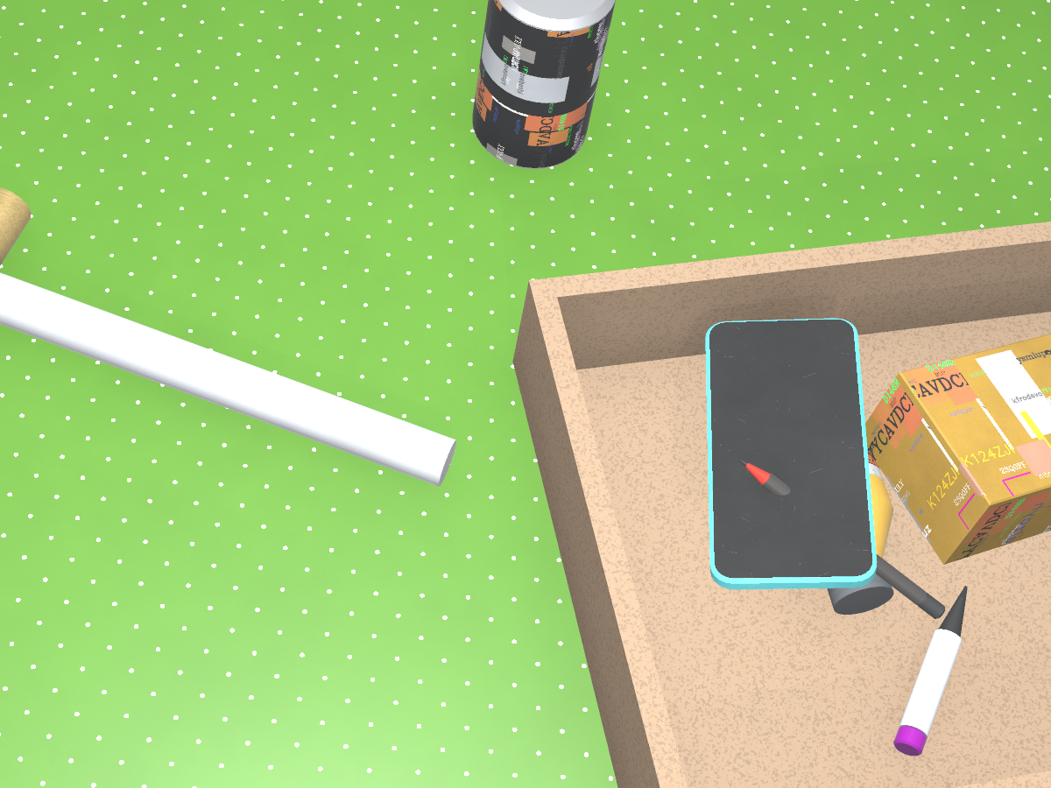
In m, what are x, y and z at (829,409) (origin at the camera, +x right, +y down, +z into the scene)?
(0.148, 0.007, 0.924)

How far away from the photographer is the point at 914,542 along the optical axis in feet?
3.197

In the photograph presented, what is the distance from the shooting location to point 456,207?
3.469 ft

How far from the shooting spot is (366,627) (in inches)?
36.17

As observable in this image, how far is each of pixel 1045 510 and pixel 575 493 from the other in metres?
0.224

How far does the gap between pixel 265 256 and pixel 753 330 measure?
0.267m

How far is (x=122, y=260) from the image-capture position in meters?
1.014

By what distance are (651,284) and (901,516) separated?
0.179 meters

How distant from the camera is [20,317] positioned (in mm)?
965

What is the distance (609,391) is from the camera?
1.002 m

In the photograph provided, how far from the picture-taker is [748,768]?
2.952 feet

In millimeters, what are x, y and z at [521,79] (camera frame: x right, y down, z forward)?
(-2, -167, 1012)

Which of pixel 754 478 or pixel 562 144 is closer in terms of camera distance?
pixel 754 478

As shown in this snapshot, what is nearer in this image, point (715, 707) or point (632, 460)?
point (715, 707)

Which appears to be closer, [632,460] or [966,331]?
[632,460]

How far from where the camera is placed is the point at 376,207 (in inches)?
41.39

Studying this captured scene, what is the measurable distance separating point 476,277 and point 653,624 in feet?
0.727
